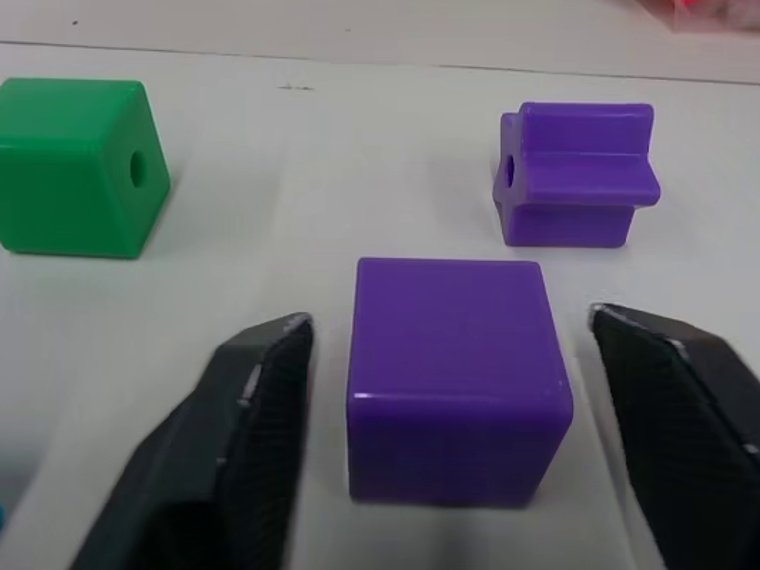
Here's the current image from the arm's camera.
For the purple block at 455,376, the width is 1 inch.
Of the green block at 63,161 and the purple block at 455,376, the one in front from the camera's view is the purple block.
